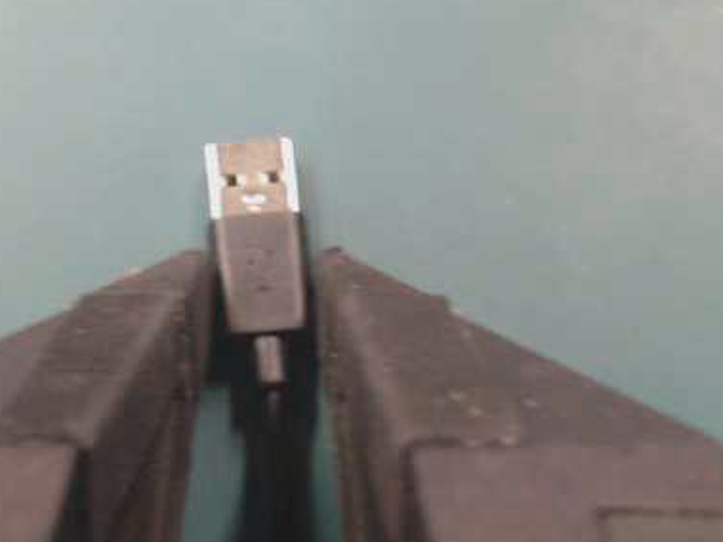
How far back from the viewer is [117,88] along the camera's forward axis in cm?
14.6

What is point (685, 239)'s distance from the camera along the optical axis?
0.15m

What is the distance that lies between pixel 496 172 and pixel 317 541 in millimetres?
53

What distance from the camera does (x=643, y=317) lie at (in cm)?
14.7

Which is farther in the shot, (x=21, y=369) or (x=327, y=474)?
(x=327, y=474)

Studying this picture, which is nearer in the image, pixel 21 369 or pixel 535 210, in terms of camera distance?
pixel 21 369

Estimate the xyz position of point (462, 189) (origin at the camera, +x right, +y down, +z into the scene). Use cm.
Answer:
(1.2, -1.0, 14.8)

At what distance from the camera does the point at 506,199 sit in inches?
5.83

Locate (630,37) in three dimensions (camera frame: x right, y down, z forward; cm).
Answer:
(3.2, -2.8, 15.3)

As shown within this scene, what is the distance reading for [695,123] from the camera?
15.2cm

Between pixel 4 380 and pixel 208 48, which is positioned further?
pixel 208 48

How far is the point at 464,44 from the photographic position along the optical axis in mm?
151

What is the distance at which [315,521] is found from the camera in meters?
0.16

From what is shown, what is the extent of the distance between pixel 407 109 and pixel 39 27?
0.04 metres

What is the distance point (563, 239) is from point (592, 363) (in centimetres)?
1.5

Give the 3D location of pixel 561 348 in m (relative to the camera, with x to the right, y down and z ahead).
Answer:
(0.023, 0.009, 0.145)

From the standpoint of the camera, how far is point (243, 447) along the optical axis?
16.2 centimetres

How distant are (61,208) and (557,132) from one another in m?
0.06

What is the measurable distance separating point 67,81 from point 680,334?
78 mm

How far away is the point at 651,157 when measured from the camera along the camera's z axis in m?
0.15
